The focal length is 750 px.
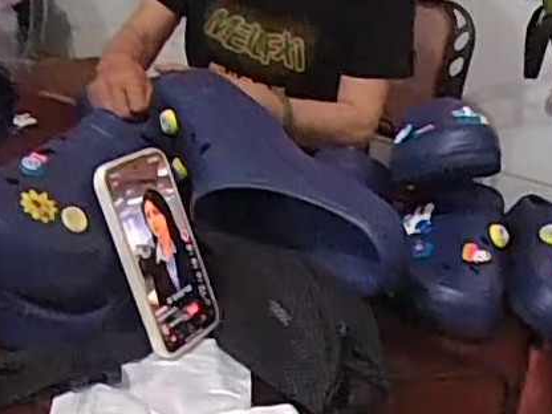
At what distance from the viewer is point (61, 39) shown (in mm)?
2172

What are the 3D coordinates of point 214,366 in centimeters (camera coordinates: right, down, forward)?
(-5.1, 13.1, 61.6)

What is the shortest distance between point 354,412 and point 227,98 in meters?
0.314

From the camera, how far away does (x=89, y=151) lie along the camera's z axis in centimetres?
61.0

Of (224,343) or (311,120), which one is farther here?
(311,120)

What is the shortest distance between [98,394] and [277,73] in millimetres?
681

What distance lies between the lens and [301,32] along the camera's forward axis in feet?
4.739

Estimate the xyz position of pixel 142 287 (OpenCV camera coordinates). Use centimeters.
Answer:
(-10.7, 6.5, 60.5)

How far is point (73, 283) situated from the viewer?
57.3 cm

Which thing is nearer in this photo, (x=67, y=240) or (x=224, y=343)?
(x=67, y=240)

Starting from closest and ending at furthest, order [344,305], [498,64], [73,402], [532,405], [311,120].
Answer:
[73,402]
[344,305]
[532,405]
[311,120]
[498,64]

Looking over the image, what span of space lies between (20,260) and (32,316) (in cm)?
5.2

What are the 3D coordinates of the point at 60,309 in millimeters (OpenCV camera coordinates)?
(-166, 79, 580)

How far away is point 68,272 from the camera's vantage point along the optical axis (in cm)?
56.8

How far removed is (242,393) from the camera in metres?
0.582

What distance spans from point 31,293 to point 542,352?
47.3cm

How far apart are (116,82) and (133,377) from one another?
0.492 m

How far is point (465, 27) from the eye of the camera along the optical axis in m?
1.426

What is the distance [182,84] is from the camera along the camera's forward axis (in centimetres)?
72.6

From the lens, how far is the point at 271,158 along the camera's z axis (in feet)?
2.130

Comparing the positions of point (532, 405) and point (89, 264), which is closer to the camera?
point (89, 264)

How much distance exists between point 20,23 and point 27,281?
1518mm

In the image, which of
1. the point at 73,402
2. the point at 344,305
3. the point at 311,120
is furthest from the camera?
the point at 311,120
